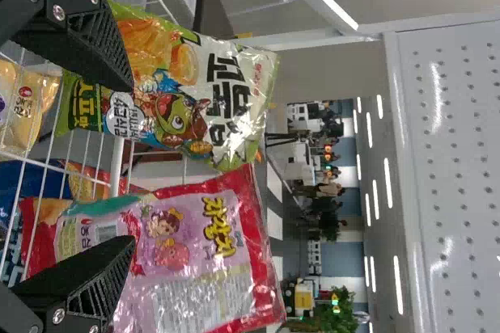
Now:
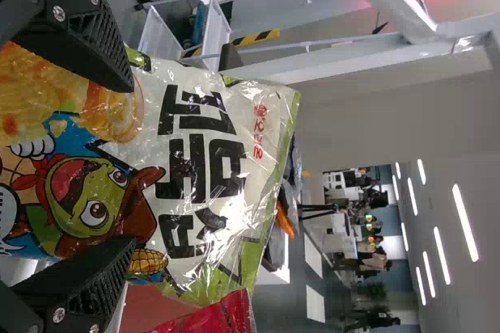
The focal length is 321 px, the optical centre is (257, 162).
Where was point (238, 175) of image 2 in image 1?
[246, 104]
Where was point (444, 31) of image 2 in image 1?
[360, 30]
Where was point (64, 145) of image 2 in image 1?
[162, 86]
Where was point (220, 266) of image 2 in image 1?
[236, 152]
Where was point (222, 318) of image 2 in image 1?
[240, 174]
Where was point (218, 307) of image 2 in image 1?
[237, 170]
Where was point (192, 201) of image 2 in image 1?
[225, 117]
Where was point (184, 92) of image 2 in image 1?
[218, 57]
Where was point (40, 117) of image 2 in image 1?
[150, 72]
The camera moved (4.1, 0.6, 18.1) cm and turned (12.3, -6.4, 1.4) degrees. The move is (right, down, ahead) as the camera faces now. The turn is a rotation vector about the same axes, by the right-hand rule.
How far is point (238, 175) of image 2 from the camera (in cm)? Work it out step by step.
In image 1: (246, 104)
Lens distortion: small
Without the rotation = (246, 104) rotated by (-12.3, 6.4, -1.4) degrees = (281, 173)
Disparity in x = 281 - 238 = 43 px
Pixels from centre = 281 - 257 = 24 px
Depth = (focal length * move right - pixels from centre * move ahead) / disparity = (321 * 4.1 - 24 * 18.1) / 43 = (1316.1 - 434.4) / 43 = 881.7 / 43 = 20.5 cm
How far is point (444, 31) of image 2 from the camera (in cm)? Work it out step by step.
In image 1: (360, 30)
Lens distortion: small
Without the rotation = (360, 30) rotated by (-12.3, 6.4, -1.4) degrees = (391, 99)
Disparity in y = 99 - 31 = 68 px
Pixels from centre = 99 - 162 = -63 px
Depth = (focal length * move down - pixels from centre * move ahead) / disparity = (321 * 0.6 - (-63) * 18.1) / 68 = (192.6 - (-1140.3)) / 68 = 1332.9 / 68 = 19.6 cm
